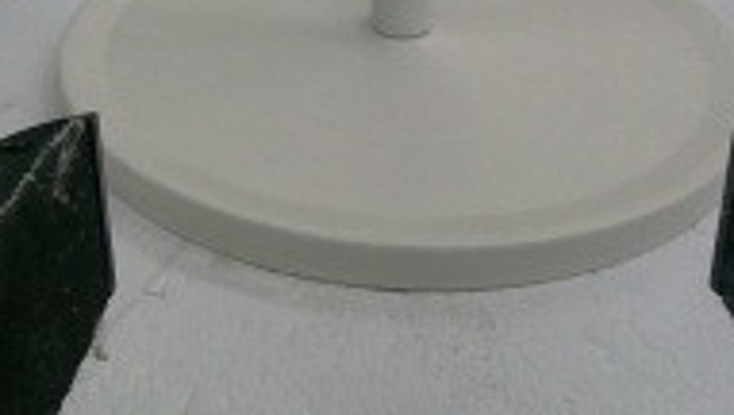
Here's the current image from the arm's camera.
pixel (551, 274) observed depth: 18.9 cm
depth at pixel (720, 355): 17.4 cm
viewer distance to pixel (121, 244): 19.2 cm
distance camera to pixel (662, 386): 16.8 cm
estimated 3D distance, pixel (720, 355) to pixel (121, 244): 13.1 cm
